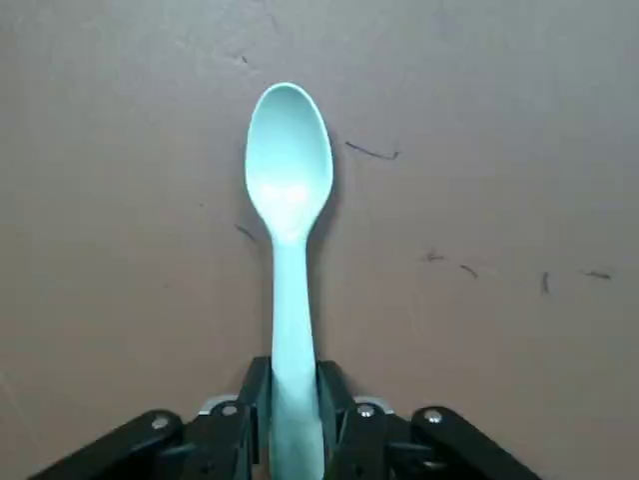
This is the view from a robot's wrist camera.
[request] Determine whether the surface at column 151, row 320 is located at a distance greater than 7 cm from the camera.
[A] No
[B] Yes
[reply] [B]
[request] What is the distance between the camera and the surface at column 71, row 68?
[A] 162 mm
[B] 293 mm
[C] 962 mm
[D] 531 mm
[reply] [A]
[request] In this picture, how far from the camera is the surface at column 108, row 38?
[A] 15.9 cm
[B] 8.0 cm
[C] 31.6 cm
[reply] [A]
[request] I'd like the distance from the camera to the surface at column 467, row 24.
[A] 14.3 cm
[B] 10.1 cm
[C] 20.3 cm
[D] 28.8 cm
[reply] [A]
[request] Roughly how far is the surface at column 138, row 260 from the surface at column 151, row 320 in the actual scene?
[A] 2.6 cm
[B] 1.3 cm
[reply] [A]
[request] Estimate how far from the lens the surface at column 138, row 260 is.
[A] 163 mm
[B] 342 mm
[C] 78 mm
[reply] [A]
